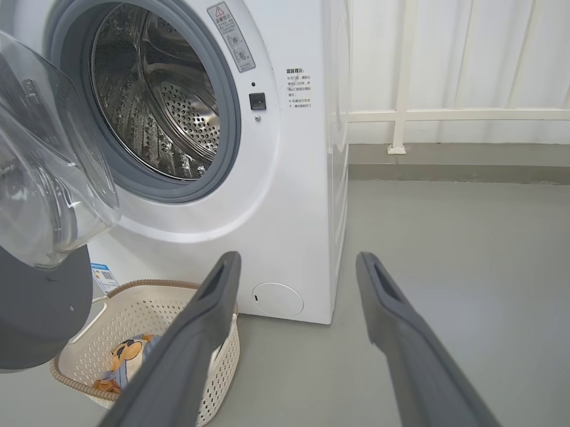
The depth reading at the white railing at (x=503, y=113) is 1.012 m.
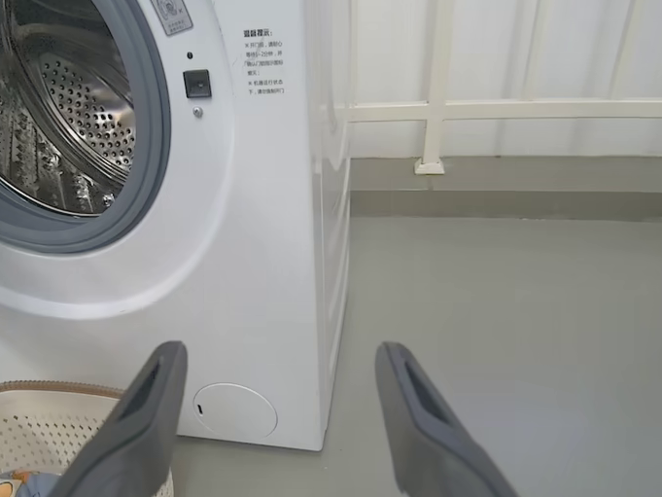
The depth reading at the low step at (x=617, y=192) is 1.127 m.
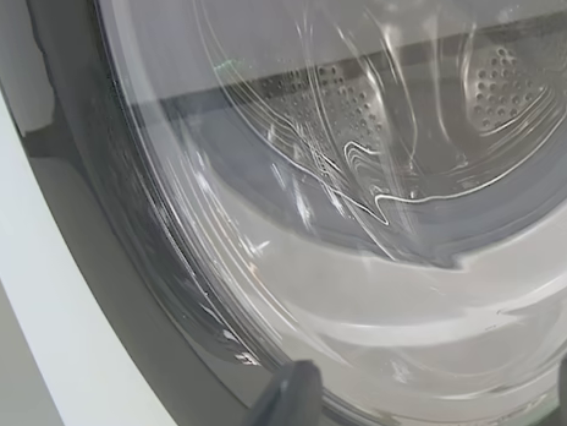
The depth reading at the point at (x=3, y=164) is 0.434 m.
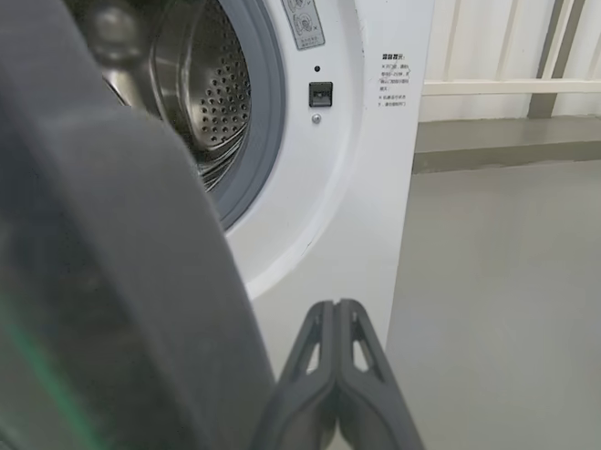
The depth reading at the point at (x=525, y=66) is 1.366 m.
